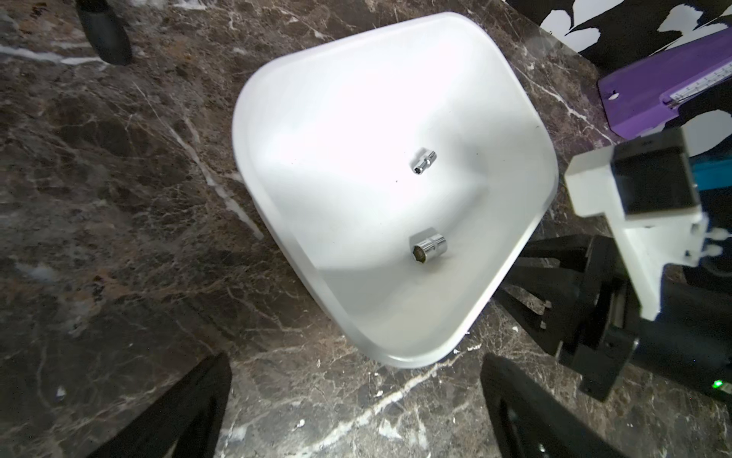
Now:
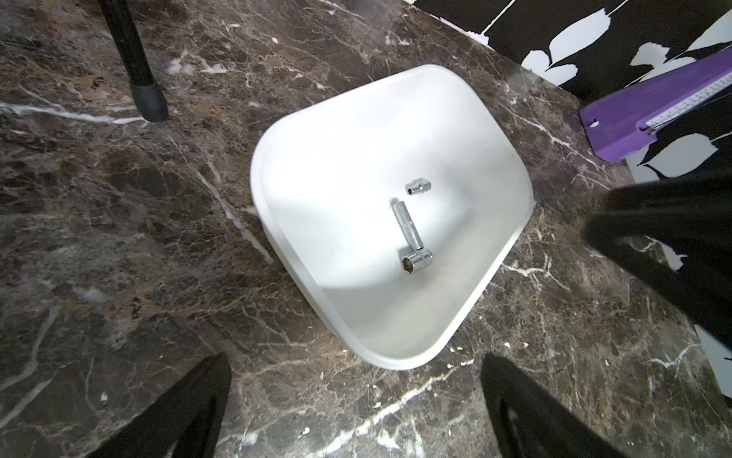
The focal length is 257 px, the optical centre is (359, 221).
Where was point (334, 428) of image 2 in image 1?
[332, 419]
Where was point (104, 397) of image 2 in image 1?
[61, 392]
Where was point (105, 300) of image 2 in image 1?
[58, 279]
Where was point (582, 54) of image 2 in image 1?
[607, 17]
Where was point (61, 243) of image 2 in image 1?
[0, 209]
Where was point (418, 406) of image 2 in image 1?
[422, 394]
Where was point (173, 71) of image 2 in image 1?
[138, 3]
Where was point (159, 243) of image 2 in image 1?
[125, 212]
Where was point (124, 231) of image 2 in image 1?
[81, 196]
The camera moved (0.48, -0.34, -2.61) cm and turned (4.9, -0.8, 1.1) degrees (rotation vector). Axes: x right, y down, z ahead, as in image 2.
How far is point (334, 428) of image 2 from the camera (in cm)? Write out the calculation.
Match in image 1: (332, 419)
Lens distortion: small, but non-square pixels can throw off triangulation
Depth ≈ 17.8 cm
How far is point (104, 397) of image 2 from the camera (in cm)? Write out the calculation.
Match in image 1: (61, 392)
Lens distortion: small, but non-square pixels can throw off triangulation
Depth ≈ 13.7 cm
